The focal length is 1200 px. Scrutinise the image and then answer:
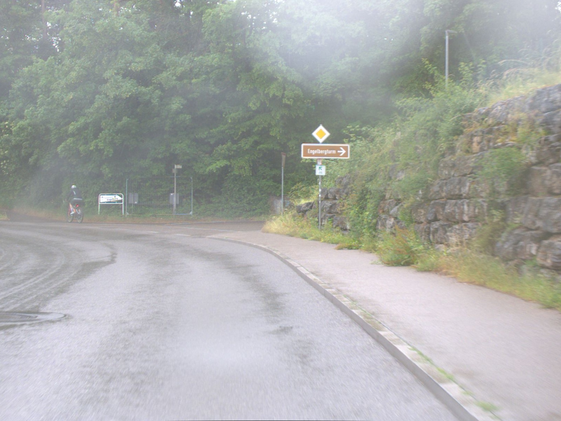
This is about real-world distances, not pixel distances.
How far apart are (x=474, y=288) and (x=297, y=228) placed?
22812 millimetres

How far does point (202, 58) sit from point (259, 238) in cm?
1977

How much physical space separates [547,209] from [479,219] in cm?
412

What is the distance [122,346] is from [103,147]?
45.3 metres

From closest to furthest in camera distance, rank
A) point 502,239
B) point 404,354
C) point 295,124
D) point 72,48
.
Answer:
1. point 404,354
2. point 502,239
3. point 295,124
4. point 72,48

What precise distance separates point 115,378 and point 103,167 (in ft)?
161

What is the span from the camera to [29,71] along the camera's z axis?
231ft

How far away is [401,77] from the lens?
5595 centimetres

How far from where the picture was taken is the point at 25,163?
65.8 meters

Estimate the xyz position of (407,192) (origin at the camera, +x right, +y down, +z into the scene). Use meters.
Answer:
(2.73, -0.38, 25.85)

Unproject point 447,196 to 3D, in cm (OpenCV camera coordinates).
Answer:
(342, -29, 2469)

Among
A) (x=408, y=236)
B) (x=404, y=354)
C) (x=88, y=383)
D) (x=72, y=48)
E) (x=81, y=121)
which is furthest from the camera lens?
(x=72, y=48)

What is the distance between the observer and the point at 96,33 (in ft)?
187

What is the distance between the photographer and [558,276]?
1524 centimetres

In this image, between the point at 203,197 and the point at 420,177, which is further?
the point at 203,197

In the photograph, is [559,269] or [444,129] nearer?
[559,269]

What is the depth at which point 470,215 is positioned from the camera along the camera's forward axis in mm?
21764

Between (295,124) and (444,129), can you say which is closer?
(444,129)

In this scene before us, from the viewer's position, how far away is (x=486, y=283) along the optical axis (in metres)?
18.4

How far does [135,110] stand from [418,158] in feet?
97.9

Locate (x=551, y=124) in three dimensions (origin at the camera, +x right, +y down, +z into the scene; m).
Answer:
(4.12, -1.30, 18.34)

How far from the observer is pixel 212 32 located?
61172 millimetres

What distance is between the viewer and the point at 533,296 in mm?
15804
